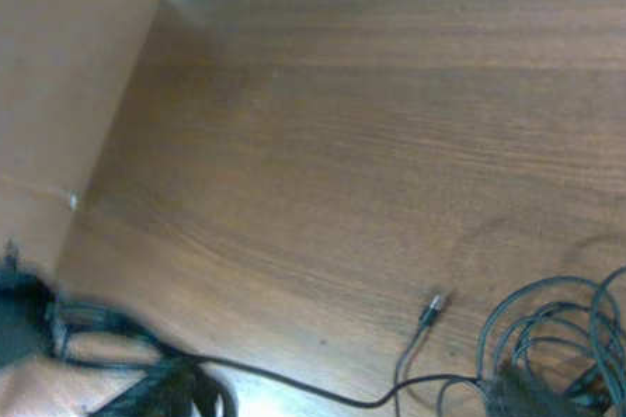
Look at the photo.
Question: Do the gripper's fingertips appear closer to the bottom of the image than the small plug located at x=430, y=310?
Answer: Yes.

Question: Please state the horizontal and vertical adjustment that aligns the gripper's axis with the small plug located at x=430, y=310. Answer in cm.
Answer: It's 7.4 cm to the right and 17.8 cm down in the gripper's frame.

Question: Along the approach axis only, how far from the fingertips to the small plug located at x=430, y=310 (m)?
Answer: Still 0.270 m.

